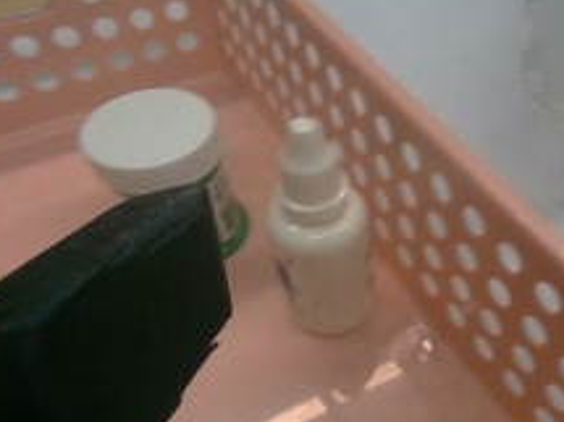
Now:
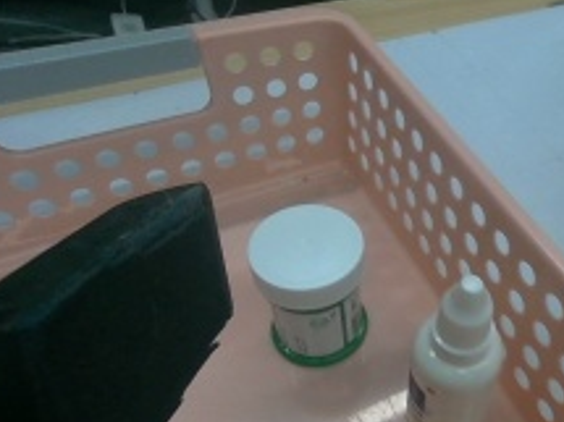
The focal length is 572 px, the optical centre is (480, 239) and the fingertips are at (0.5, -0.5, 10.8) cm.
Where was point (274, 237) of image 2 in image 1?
[112, 120]
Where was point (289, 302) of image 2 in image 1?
[133, 185]
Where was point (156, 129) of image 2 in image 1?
out of view
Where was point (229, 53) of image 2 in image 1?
out of view
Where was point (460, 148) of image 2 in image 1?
[316, 16]
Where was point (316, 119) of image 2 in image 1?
[184, 22]
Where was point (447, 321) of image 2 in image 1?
[286, 173]
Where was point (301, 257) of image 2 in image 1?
[143, 137]
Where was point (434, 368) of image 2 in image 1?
[289, 236]
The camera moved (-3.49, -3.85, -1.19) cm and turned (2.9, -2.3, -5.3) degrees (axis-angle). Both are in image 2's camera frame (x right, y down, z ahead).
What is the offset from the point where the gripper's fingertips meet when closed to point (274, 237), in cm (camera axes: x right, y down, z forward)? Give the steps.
Match in image 1: (112, 120)
Lens distortion: small
With the camera's turn undone = (112, 120) rotated by (-2.9, 2.3, 5.3) degrees = (158, 121)
Disparity in x = 158 − 274 = -116 px
Pixels from centre = 158 − 480 = -322 px
Depth = (focal length × move right − pixels from centre × move ahead) / disparity = (572 × (-3.49) − (-322) × (-1.19)) / (-116) = (-1996.28 − 383.18) / (-116) = -2379.46 / (-116) = 20.5 cm
Right of the camera = (x − centre x) × depth / focal length = (274 − 480) × 20.5 / 572 = -7.4 cm
Down from the camera = (y − centre y) × depth / focal length = (237 − 239) × 20.5 / 572 = -0.1 cm
From the fingertips = (right, down, depth) − fingertips = (-7.4, -0.1, 20.5) − (0.5, -0.5, 10.8) = (-7.9, 0.4, 9.7) cm
Would the fingertips close on that exact spot? no
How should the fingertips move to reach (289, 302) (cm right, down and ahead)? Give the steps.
Match in image 1: (133, 185)
Lens distortion: small
With the camera's turn undone = (133, 185) rotated by (-2.9, 2.3, 5.3) degrees = (170, 185)
Disparity in x = 170 − 289 = -119 px
Pixels from centre = 170 − 480 = -310 px
Depth = (focal length × move right − pixels from centre × move ahead) / disparity = (572 × (-3.49) − (-310) × (-1.19)) / (-119) = (-1996.28 − 368.9) / (-119) = -2365.18 / (-119) = 19.9 cm
Right of the camera = (x − centre x) × depth / focal length = (289 − 480) × 19.9 / 572 = -6.6 cm
Down from the camera = (y − centre y) × depth / focal length = (302 − 239) × 19.9 / 572 = 2.2 cm
From the fingertips = (right, down, depth) − fingertips = (-6.6, 2.2, 19.9) − (0.5, -0.5, 10.8) = (-7.1, 2.7, 9.1) cm
Would the fingertips close on that exact spot? no
